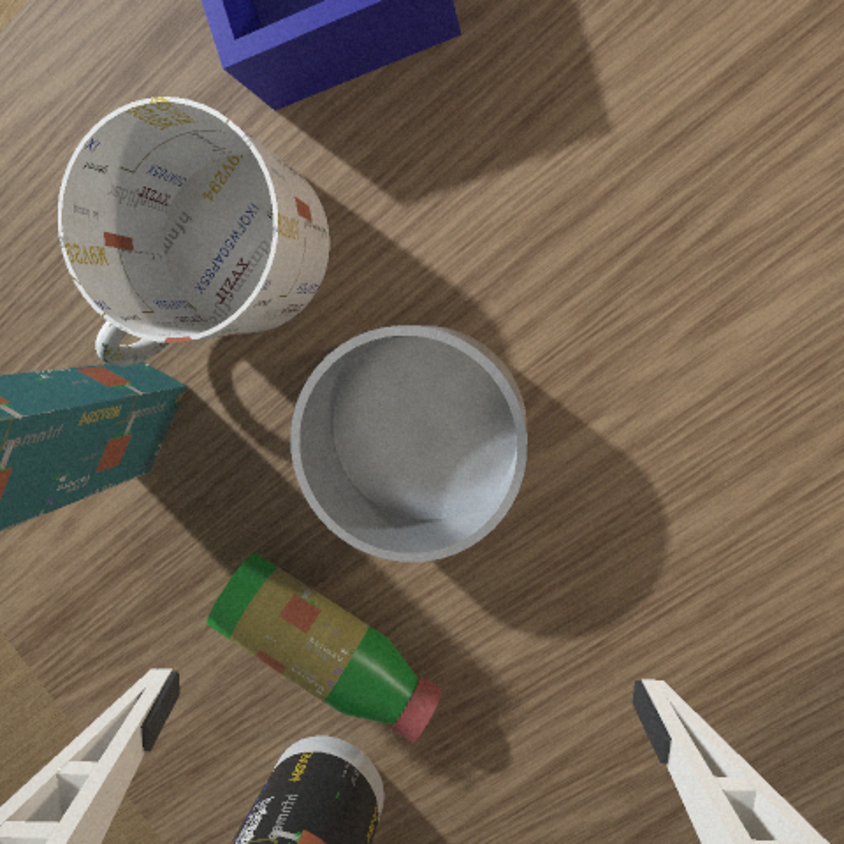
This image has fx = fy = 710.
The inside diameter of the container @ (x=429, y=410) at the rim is 96 mm.
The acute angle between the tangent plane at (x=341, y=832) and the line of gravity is 0 degrees.
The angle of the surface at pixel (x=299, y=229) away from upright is 2 degrees.
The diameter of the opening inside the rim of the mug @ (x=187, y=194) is 94 mm.
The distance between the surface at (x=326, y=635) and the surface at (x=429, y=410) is 123 mm.
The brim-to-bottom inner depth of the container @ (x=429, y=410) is 53 mm.
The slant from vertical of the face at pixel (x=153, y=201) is 2 degrees.
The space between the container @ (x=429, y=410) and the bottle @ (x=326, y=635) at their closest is 51 mm.
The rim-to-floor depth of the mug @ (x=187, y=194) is 80 mm.
